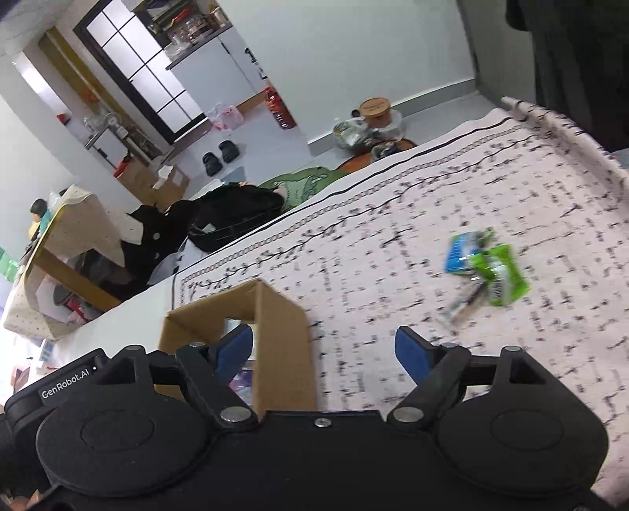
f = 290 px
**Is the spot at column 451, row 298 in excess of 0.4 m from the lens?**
No.

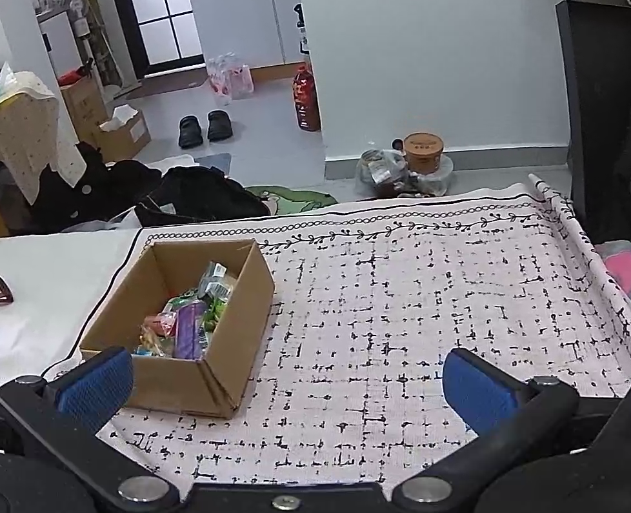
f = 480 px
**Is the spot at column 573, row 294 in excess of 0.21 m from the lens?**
Yes.

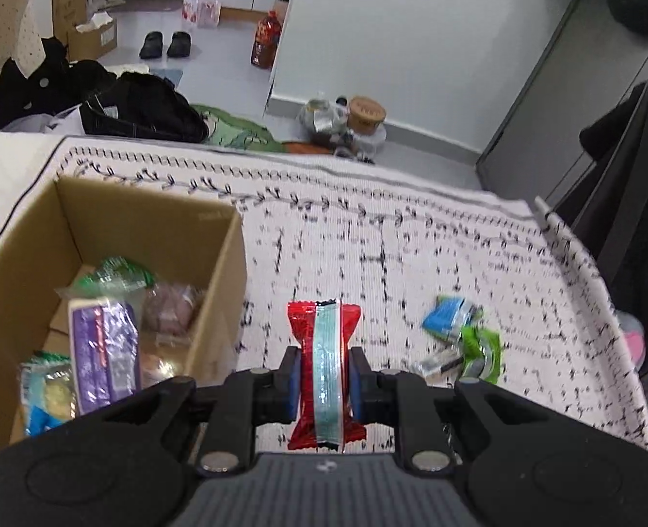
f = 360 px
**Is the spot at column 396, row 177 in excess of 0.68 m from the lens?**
No.

